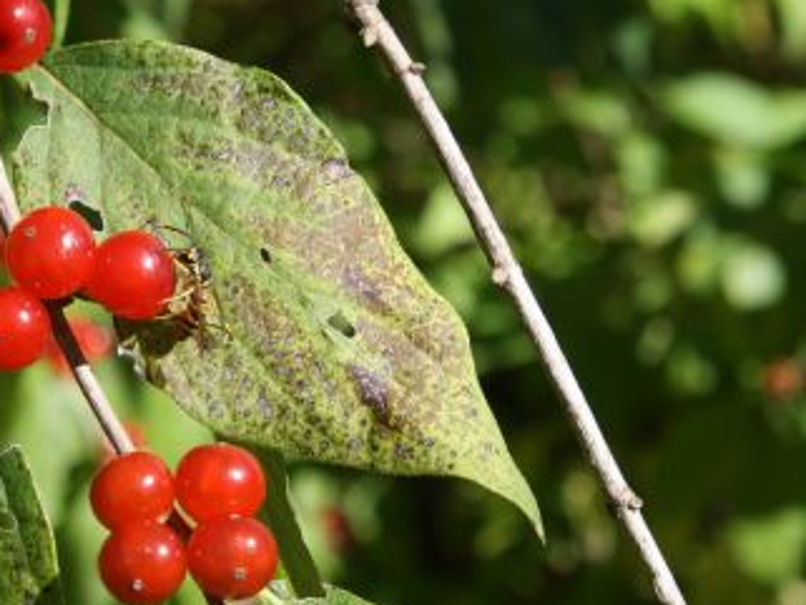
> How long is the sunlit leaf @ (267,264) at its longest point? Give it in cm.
Roughly 5.2 centimetres
